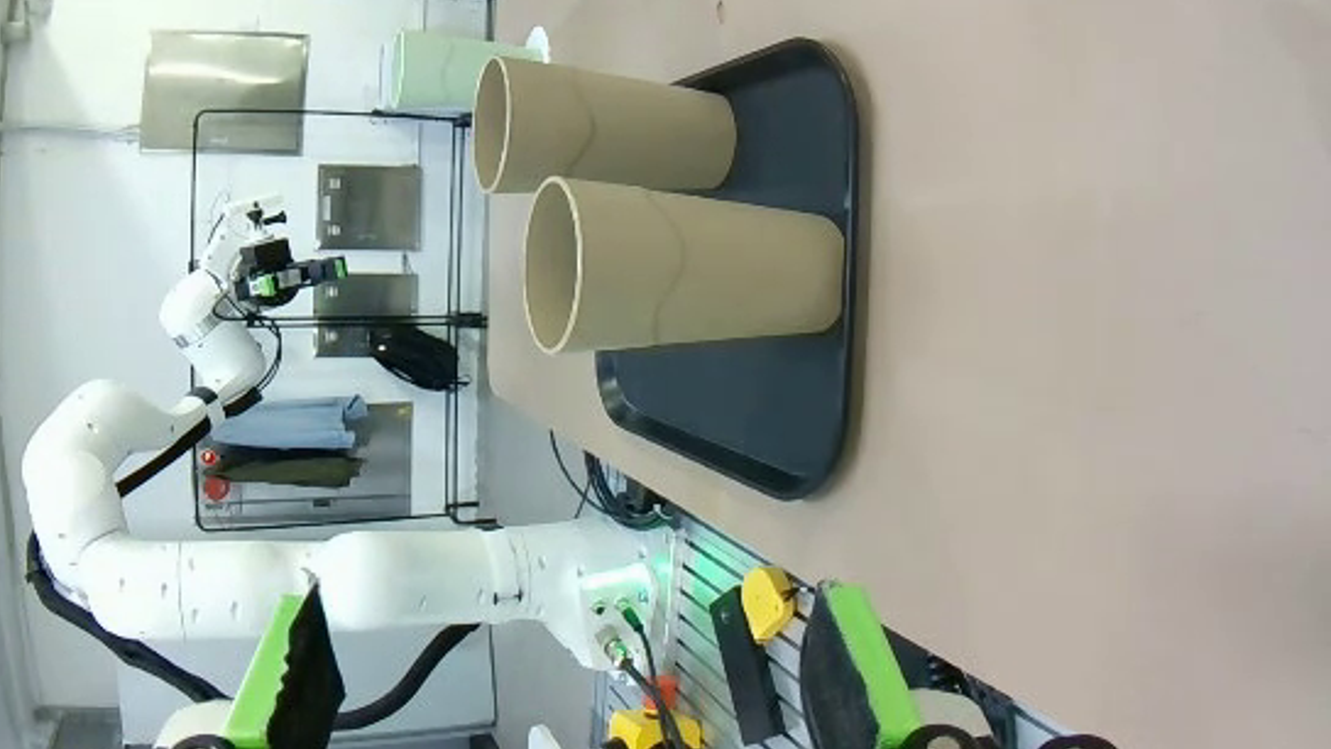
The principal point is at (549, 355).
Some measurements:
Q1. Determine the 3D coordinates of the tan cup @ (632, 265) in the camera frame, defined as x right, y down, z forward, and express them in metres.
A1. (0.035, -0.044, 0.398)

